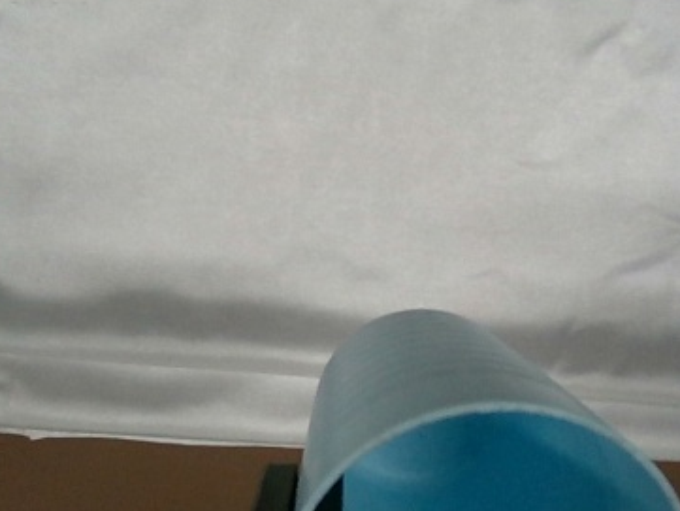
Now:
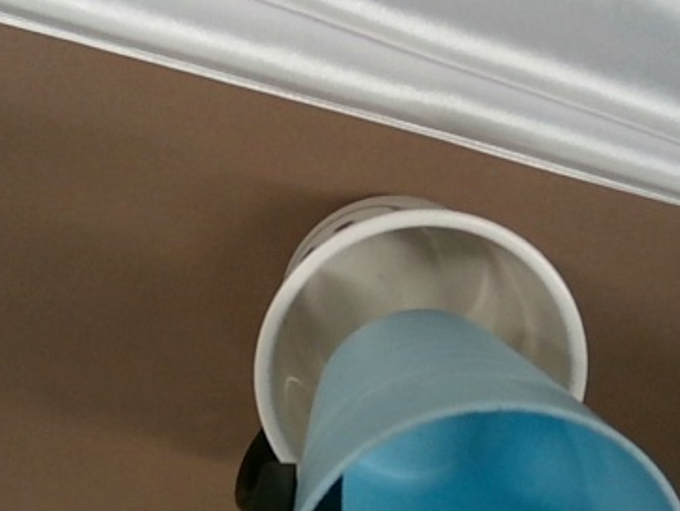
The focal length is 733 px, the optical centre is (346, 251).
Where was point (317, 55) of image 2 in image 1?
out of view
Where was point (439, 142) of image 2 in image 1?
out of view
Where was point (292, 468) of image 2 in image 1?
on the gripper
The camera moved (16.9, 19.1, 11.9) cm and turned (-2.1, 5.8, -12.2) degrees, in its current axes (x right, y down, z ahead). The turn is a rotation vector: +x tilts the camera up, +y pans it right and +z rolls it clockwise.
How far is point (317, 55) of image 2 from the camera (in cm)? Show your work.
Same point in image 1: out of view, so can't triangulate
Estimated depth: about 26.7 cm
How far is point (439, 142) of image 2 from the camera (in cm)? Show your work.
Same point in image 1: out of view, so can't triangulate
Estimated depth: about 28.0 cm
